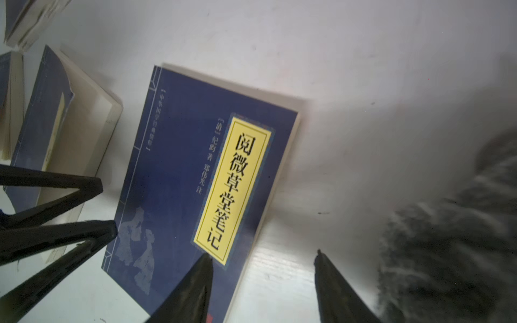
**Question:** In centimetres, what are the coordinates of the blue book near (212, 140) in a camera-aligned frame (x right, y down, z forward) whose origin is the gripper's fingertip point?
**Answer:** [-3.4, -6.4, 3.9]

